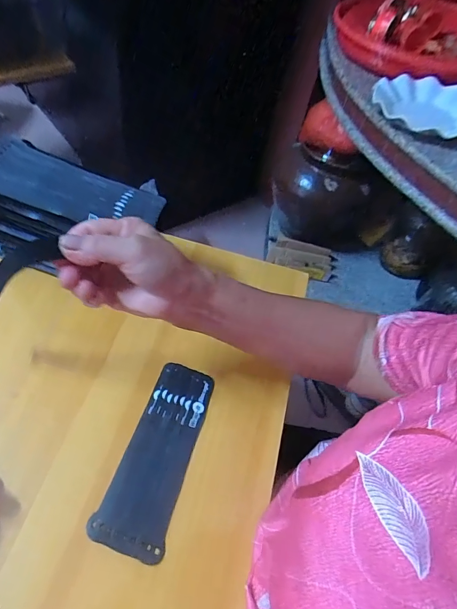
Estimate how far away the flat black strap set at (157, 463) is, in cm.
39.6
